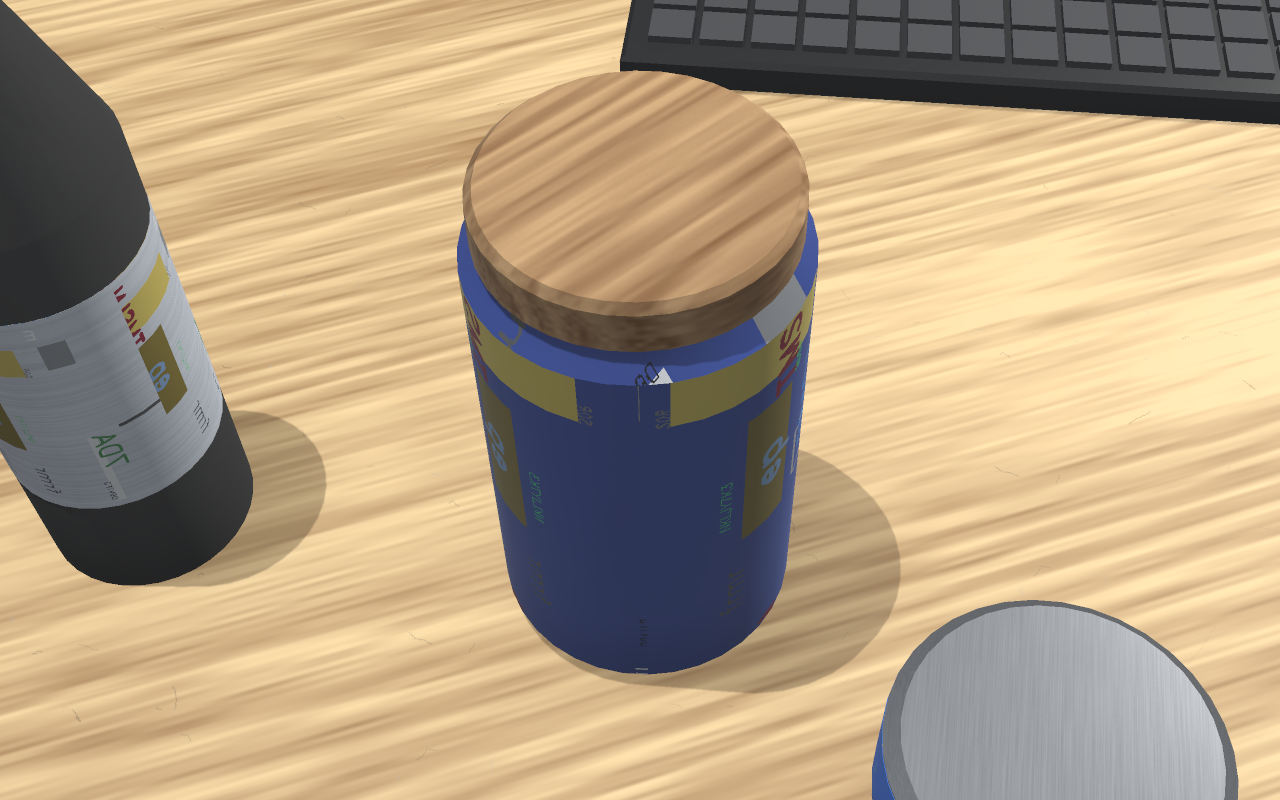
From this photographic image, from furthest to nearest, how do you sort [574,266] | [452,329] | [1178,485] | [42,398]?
[452,329]
[1178,485]
[42,398]
[574,266]

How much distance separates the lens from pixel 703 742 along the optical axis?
408 mm

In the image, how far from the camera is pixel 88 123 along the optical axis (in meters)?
0.342

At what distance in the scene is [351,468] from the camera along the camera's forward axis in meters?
0.466

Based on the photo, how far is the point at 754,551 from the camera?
38.7 centimetres

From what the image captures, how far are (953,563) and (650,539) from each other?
0.393 ft

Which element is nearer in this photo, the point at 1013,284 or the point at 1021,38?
the point at 1013,284

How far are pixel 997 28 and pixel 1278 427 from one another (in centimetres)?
18.6

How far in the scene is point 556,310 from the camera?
12.08 inches

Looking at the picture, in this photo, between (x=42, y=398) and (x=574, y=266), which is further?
(x=42, y=398)

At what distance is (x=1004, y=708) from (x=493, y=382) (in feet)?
0.491

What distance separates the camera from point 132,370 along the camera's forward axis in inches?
14.94

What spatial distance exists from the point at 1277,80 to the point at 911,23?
131 millimetres

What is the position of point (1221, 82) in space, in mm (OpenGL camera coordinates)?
(208, 113, -546)

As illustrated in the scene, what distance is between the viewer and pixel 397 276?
51.4cm

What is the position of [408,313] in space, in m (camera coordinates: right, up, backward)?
(-0.076, 0.029, -0.504)

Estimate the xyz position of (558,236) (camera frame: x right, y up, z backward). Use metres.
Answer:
(-0.017, 0.034, -0.314)

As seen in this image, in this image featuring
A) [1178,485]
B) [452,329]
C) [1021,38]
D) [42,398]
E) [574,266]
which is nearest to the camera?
[574,266]

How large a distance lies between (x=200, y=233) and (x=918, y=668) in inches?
11.58

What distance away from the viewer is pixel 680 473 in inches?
13.45

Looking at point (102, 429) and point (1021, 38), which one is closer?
point (102, 429)

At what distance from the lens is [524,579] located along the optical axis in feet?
1.334
